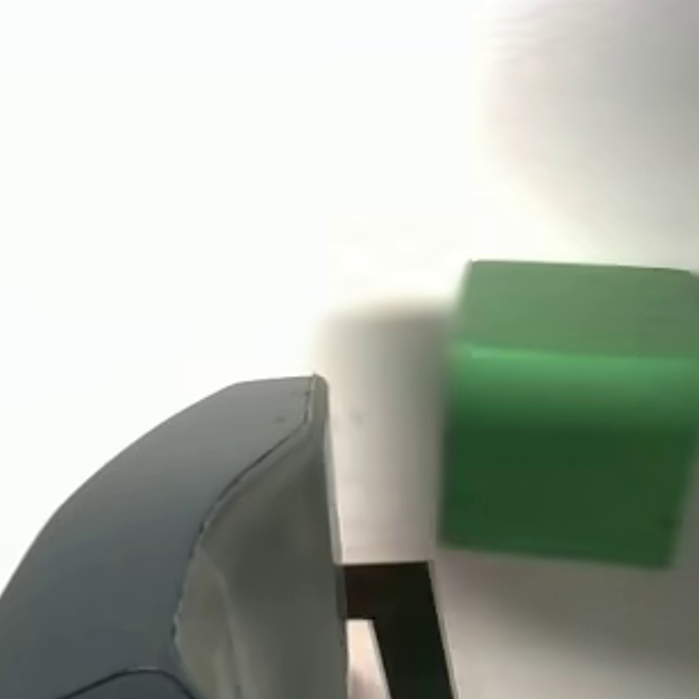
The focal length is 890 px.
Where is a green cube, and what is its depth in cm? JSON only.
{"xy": [582, 366], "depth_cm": 13.7}
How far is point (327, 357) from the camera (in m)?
0.188
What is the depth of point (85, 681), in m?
0.075
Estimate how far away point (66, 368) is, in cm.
20.5
